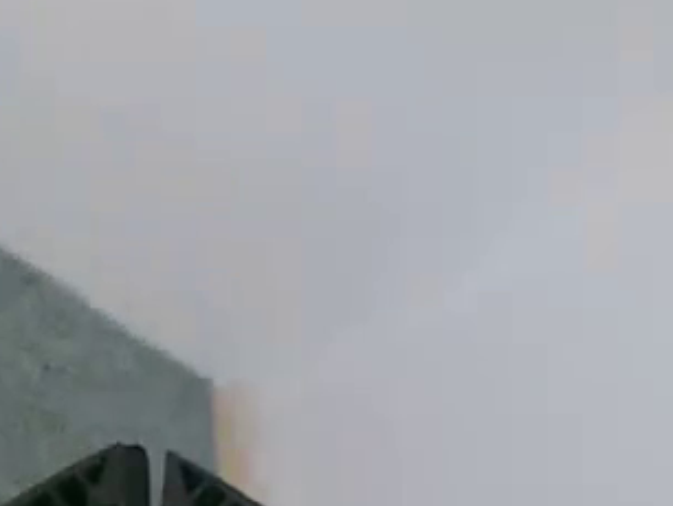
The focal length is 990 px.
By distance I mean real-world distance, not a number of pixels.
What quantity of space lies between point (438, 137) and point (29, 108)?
24.4 cm

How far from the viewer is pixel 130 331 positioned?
2.328 ft

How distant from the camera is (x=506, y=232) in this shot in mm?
671

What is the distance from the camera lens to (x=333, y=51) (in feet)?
1.845

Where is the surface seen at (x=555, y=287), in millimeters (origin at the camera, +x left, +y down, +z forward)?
(-139, 23, 659)

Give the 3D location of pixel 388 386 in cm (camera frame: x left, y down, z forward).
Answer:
(-3.6, 9.4, 70.3)

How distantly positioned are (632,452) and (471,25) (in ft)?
0.859

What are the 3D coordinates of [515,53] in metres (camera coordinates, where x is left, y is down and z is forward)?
(-0.099, -0.111, 0.580)

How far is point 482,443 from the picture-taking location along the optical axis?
0.648 m

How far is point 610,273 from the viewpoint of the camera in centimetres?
64.3

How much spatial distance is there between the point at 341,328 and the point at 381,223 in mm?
101

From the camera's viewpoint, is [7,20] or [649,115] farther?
[649,115]

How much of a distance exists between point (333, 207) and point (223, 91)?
0.117 meters

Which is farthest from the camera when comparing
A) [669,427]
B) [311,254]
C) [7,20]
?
[311,254]

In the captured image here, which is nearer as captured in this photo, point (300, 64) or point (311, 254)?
point (300, 64)

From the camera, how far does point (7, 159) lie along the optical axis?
58.5cm

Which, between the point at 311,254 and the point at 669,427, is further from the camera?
the point at 311,254

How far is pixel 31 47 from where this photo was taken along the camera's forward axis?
1.752 feet

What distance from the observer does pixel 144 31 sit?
0.538 metres

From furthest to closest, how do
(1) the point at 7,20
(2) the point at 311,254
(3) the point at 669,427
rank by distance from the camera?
1. (2) the point at 311,254
2. (3) the point at 669,427
3. (1) the point at 7,20

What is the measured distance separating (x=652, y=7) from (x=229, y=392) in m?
0.394

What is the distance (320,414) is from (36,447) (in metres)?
0.229

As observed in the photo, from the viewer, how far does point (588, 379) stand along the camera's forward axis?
0.627 metres
